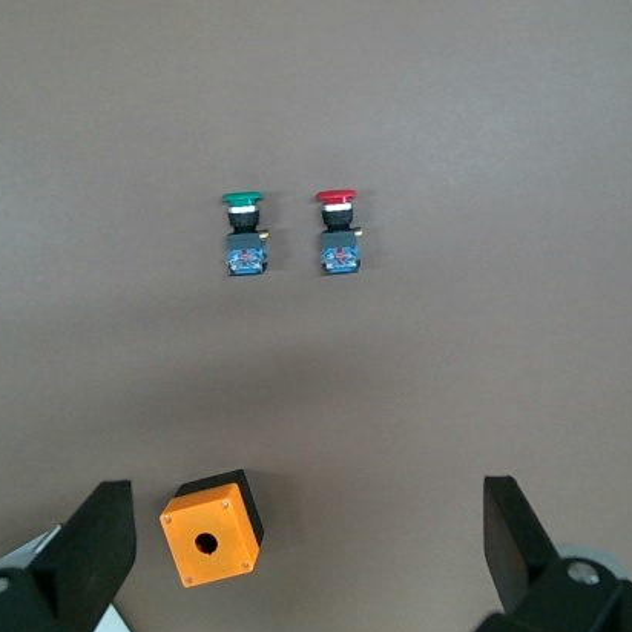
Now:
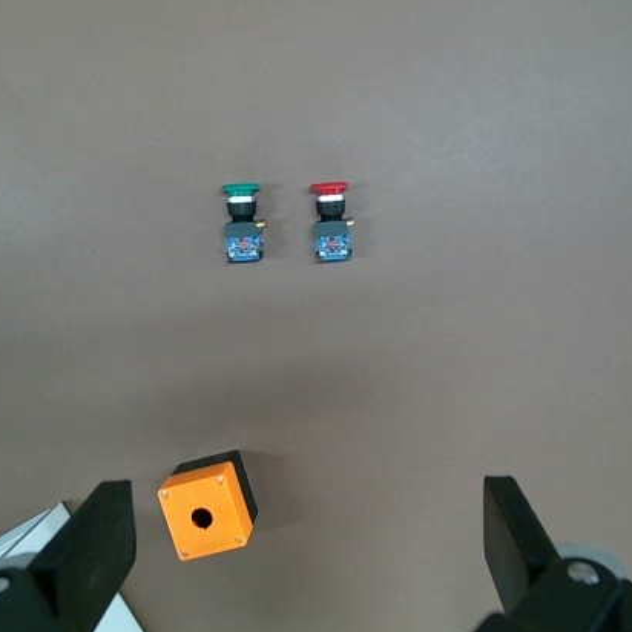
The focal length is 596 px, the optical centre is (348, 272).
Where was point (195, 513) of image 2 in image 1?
[199, 538]
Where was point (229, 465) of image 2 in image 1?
[234, 486]
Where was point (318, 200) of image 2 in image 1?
[324, 209]
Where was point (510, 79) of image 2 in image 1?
[525, 79]
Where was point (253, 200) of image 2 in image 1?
[256, 209]
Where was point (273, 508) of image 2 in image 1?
[280, 530]
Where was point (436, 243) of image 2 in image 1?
[448, 252]
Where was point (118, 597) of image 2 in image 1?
[120, 623]
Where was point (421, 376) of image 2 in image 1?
[433, 391]
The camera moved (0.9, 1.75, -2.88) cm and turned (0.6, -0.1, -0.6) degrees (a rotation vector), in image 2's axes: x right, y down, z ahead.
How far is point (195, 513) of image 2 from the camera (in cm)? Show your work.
Match in image 1: (199, 538)
Lens distortion: small
With the camera's turn undone = (199, 538) rotated by (-0.6, 0.1, 0.6) degrees = (197, 544)
Shift in y = 544 − 513 = 31 px
Pixels from centre = 544 − 272 = 272 px
Depth = (focal length × move down − pixels from centre × move ahead) / shift = (596 × 1.75 − 272 × (-2.88)) / 31 = (1043 − (-783.36)) / 31 = 1826.36 / 31 = 58.9 cm
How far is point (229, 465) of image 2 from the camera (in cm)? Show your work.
Match in image 1: (234, 486)
Lens distortion: small
With the camera's turn undone = (234, 486) rotated by (-0.6, 0.1, 0.6) degrees = (232, 492)
Shift in y = 492 − 465 = 27 px
Pixels from centre = 492 − 272 = 220 px
Depth = (focal length × move down − pixels from centre × move ahead) / shift = (596 × 1.75 − 220 × (-2.88)) / 27 = (1043 − (-633.6)) / 27 = 1676.6 / 27 = 62.1 cm
